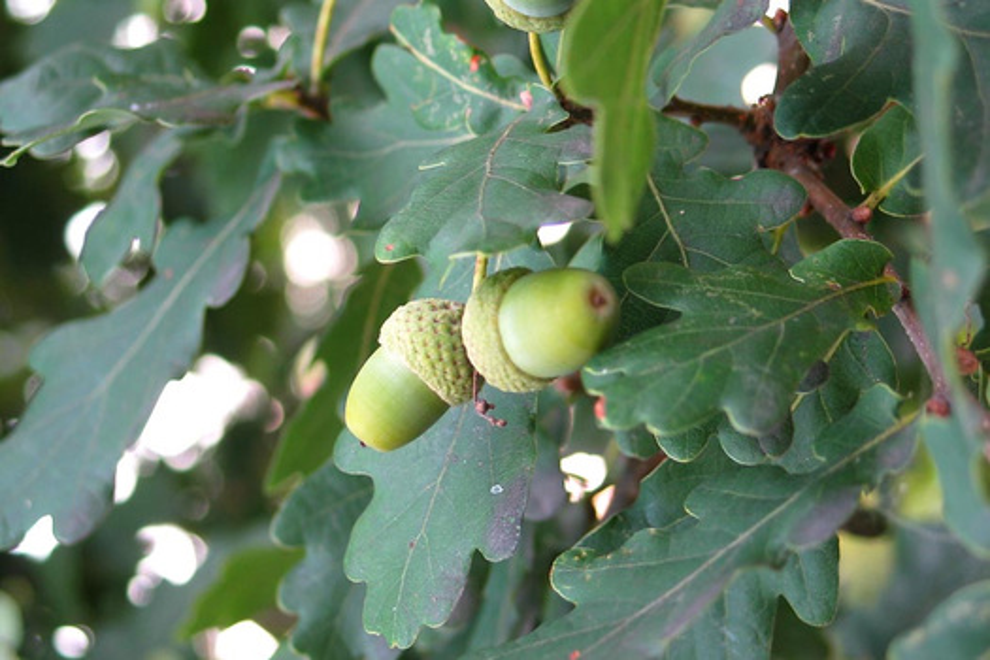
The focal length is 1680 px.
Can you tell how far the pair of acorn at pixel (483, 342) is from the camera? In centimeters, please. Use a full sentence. Relative to the camera, the pair of acorn at pixel (483, 342) sits at a depth of 25.6 centimeters.
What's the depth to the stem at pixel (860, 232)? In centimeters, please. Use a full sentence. The estimated depth of the stem at pixel (860, 232) from the camera is 28.2 centimeters.
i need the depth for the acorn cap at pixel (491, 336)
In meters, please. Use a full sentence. The acorn cap at pixel (491, 336) lies at roughly 0.256 meters from the camera.
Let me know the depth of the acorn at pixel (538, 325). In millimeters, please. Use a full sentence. From the lens, the acorn at pixel (538, 325) is about 248 millimeters away.
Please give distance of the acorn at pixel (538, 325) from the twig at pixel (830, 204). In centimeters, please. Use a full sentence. As the crow flies, the acorn at pixel (538, 325) to the twig at pixel (830, 204) is 7.1 centimeters.
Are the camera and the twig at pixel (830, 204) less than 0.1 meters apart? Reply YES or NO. NO
